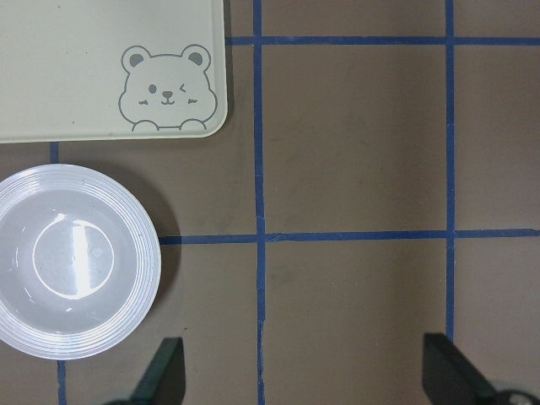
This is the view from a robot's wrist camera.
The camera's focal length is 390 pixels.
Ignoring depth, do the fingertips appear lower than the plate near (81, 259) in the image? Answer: yes
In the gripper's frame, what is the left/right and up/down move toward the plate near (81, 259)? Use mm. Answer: left: 240 mm and down: 44 mm
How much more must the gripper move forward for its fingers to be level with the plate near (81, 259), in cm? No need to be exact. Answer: around 30 cm
